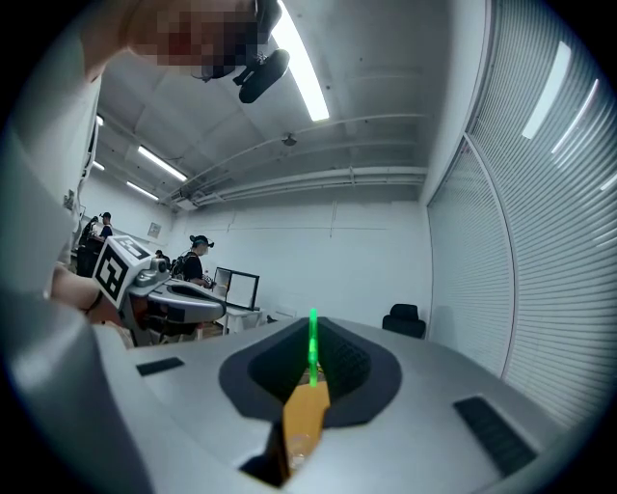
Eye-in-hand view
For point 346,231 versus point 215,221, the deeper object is point 215,221.
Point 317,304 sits 2.07 m from the camera.
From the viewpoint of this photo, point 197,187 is 3.59 m away.
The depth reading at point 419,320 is 1.33 m.
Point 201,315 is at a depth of 0.16 m.
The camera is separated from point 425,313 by 1.39 m.
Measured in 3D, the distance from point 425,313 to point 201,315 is 2.09 m.
